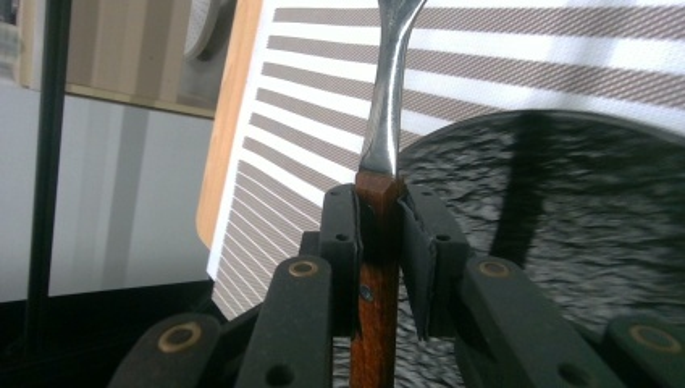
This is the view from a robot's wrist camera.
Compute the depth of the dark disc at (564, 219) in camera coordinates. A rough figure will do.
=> About 13 cm
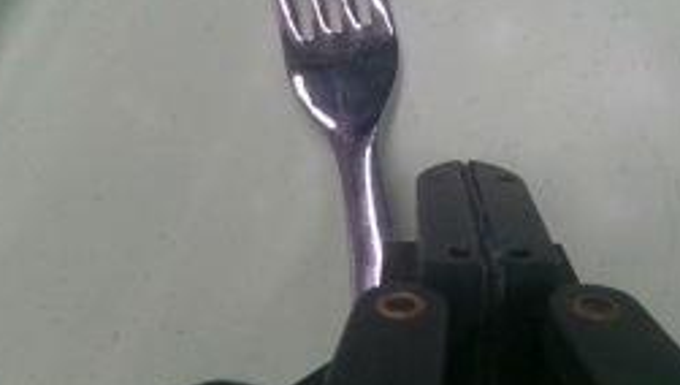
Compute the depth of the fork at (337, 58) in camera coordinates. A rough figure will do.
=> About 13 cm
